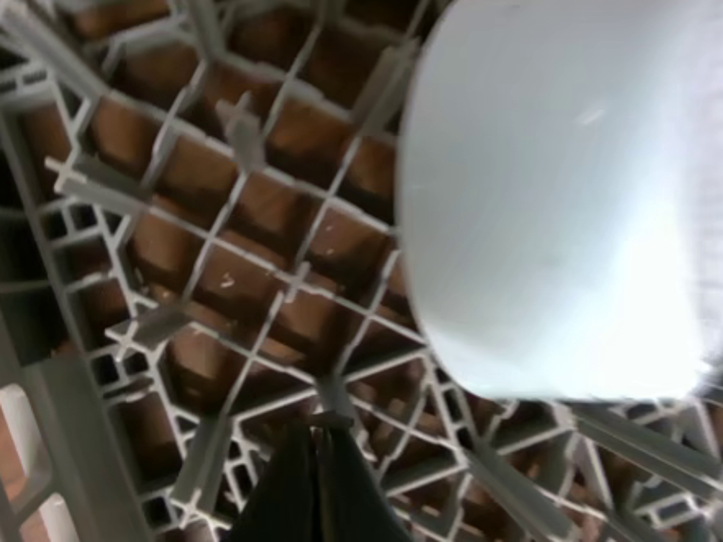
Q: The surface at [10, 92] — depth? In millimetres, please. A rough figure will do. Just the number.
A: 215
Q: I'd like the distance from the camera to the surface at [53, 313]. In millimetres, please. A rough figure will do. Just the number.
A: 218
Q: Could you estimate how far the surface at [158, 436] is from the camera? In millimetres, please. A rough figure will do. Just the number.
A: 232
Q: how far apart the surface at [30, 403] and the surface at [53, 313]
In millimetres, please. A rough figure will do. Just the number.
A: 59
Q: How far into the scene is the surface at [248, 140], counting from the camera? In millimetres, please. A rough figure will do. Just the number.
A: 175
Q: How far is the surface at [384, 131] from where the picture was taken? In millimetres, please. A rough figure will do. Just the number.
A: 239
Q: For the surface at [300, 156] and the surface at [30, 403], which is farther from the camera?
A: surface at [300, 156]
